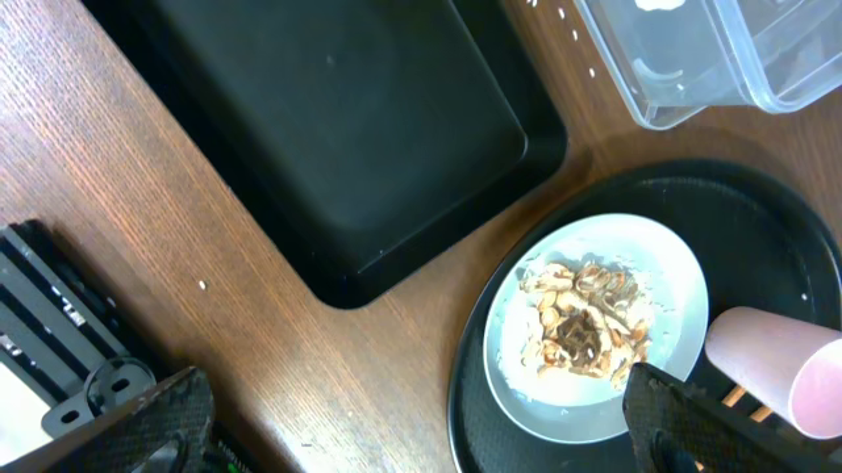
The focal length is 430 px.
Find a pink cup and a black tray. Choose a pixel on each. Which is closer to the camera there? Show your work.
Pink cup: pixel (776, 352), depth ≈ 30.3 cm
Black tray: pixel (758, 238), depth ≈ 35.6 cm
Comparison: 30.3 < 35.6
Closer: pink cup
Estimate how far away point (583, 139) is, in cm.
31.5
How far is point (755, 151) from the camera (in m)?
0.344
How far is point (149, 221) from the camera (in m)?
0.273
